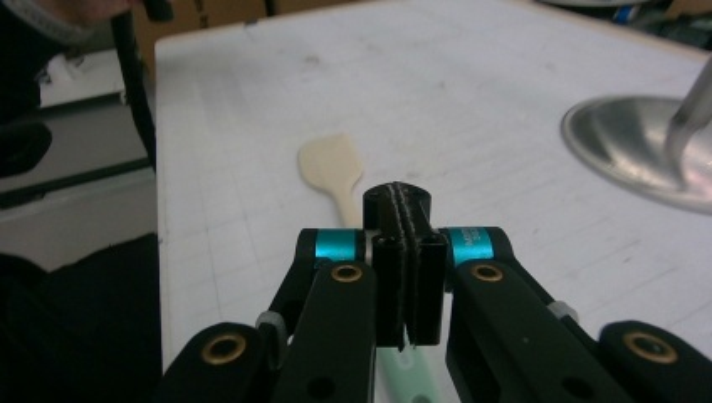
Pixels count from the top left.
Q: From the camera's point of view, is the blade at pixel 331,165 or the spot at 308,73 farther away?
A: the spot at 308,73
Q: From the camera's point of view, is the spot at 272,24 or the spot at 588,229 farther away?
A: the spot at 272,24
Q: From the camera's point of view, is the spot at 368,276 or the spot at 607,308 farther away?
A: the spot at 607,308
